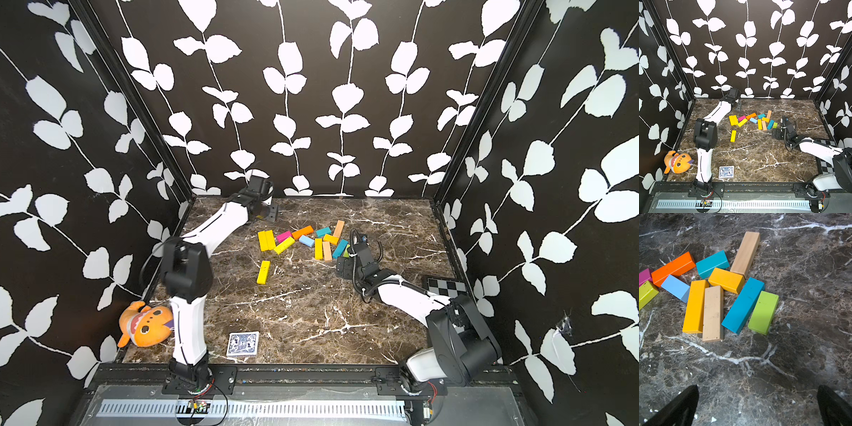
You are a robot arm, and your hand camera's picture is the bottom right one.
Lining my fingers up with the light green rectangular bar seen at (763,312) takes a sideways move of 0.009 m to the right.
In the end effector frame, the vertical misalignment between the approach axis and the light green rectangular bar seen at (763,312) is 0.018 m up.
Looking through the camera, the light green rectangular bar seen at (763,312) is about 0.183 m away.
